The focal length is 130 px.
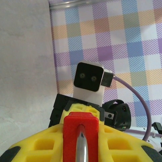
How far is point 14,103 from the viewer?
0.351 m

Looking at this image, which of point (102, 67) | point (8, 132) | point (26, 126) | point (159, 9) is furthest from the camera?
point (159, 9)

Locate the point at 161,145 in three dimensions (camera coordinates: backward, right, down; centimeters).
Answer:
(-35.4, 21.5, 17.4)

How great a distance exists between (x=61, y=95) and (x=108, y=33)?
702 millimetres

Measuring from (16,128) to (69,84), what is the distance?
503 millimetres

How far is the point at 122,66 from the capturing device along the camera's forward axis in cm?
79.6

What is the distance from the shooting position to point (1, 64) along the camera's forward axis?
0.319 meters

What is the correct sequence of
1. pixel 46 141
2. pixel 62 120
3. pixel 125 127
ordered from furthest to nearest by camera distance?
pixel 125 127
pixel 62 120
pixel 46 141

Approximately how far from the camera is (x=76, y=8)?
83.5 centimetres

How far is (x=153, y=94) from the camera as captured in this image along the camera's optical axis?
77.2cm

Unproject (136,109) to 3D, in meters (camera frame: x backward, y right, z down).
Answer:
(-0.783, 0.327, 0.170)

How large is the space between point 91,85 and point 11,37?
30.1 cm

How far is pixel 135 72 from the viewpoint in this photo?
787 mm

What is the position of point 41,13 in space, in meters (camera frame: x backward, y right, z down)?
(-0.636, -0.189, -0.325)

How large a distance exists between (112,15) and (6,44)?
0.677 m

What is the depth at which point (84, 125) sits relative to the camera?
0.076m

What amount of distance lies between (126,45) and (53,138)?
818 mm

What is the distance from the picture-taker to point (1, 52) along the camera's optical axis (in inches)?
12.74

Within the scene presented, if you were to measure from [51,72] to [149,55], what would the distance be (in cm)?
57.3

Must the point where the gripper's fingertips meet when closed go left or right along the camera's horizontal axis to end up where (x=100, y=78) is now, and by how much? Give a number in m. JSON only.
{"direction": "right", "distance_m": 0.030}

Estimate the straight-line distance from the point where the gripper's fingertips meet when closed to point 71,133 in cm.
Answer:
1.9

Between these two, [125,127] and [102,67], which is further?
[125,127]

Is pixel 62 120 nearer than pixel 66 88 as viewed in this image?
Yes

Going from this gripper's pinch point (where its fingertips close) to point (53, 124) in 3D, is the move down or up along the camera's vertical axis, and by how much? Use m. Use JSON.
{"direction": "down", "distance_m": 0.033}

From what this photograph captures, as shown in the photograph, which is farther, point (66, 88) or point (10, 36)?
point (66, 88)

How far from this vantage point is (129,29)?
0.795 meters

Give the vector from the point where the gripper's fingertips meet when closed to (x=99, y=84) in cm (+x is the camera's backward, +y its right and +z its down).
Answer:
(-11.3, 3.0, -2.9)
